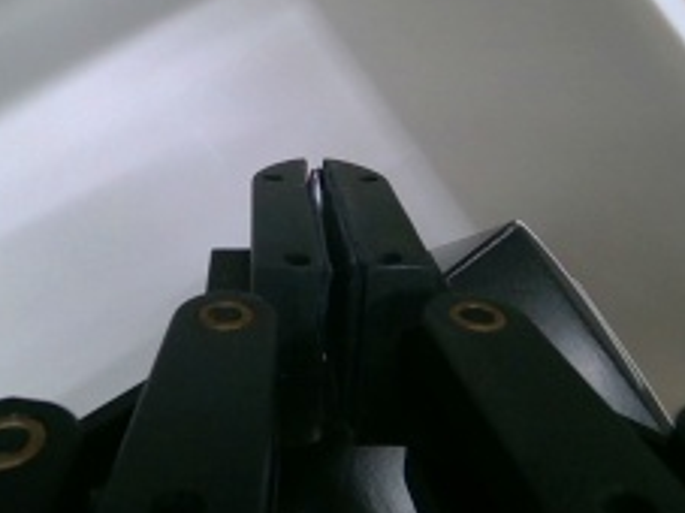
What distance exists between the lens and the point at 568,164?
0.122 m

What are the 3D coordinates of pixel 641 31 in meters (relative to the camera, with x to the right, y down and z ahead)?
(0.041, -0.031, 0.093)

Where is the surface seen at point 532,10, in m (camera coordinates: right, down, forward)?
(0.030, -0.039, 0.106)

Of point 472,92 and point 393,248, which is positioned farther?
point 472,92

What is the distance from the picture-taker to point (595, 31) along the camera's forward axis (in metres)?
0.099

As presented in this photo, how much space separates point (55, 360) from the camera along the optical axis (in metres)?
0.142

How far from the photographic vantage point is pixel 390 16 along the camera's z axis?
13.8 centimetres

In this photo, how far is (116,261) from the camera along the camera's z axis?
14.7 cm

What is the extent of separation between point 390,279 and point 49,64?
111mm

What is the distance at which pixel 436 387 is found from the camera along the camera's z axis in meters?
0.075

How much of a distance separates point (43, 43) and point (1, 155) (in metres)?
0.029

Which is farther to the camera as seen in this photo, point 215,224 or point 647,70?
point 215,224

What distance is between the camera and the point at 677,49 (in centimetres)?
9.0

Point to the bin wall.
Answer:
(532,49)

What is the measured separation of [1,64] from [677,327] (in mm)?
153

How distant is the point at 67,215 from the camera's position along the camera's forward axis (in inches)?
5.75

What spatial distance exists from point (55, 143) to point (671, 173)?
0.412 feet
